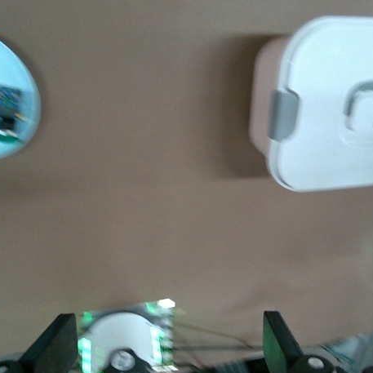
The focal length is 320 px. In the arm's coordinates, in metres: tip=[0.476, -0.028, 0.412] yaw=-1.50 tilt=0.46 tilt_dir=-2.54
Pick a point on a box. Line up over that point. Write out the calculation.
Box: at (361, 105)
Spot straight below the gripper: (121, 124)
Offset right in the image ≈ 0.334 m
Offset up in the image ≈ 0.034 m
Image right, in the arm's axes = (cos(yaw), sin(yaw)) = (cos(-1.50), sin(-1.50)) = (0.071, -0.997)
Image up, in the arm's axes = (-sin(yaw), cos(yaw)) = (0.997, 0.071)
Move = offset right × image right + offset up × image up = 0.334 × (0.071, -0.997) + 0.034 × (0.997, 0.071) = (0.058, -0.331) m
Target = tip + move = (0.476, -0.028) + (0.058, -0.331) = (0.534, -0.359) m
Distance to move = √(0.058² + (-0.331)²) = 0.336 m
Lined up already (within 0.02 m)? 0.336 ≥ 0.02, so no
